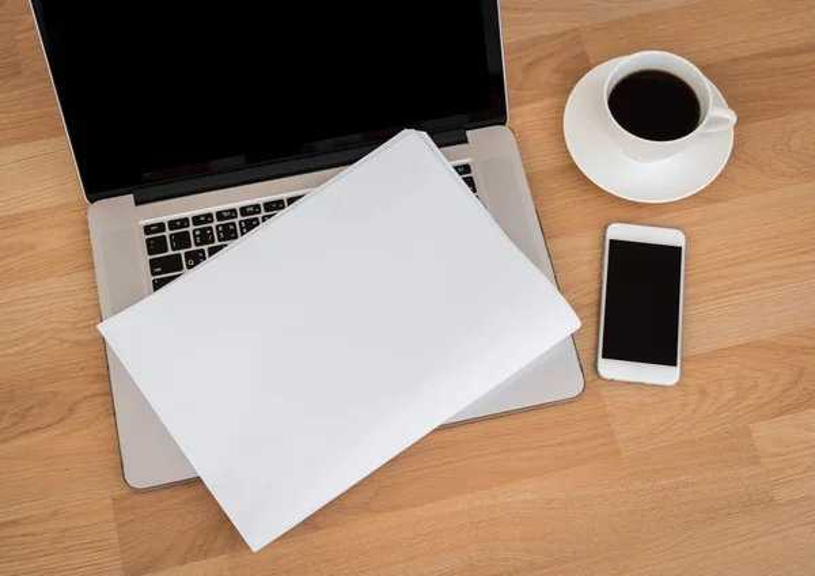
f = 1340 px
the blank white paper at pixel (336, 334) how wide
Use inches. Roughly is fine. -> About 8 in.
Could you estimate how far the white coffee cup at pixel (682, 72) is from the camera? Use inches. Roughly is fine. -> About 43 in.
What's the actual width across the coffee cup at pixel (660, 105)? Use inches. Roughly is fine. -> About 4 in.
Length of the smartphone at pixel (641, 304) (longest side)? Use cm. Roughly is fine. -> About 13 cm.
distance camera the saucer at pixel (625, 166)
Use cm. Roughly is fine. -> About 112 cm.
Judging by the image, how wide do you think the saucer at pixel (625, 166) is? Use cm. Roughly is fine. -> About 13 cm.
